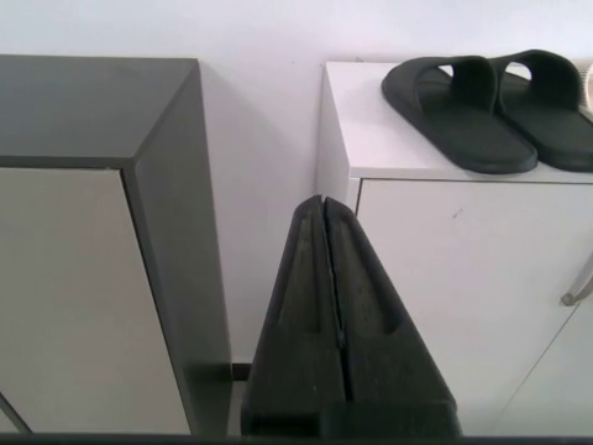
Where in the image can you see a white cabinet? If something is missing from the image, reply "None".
[477, 247]
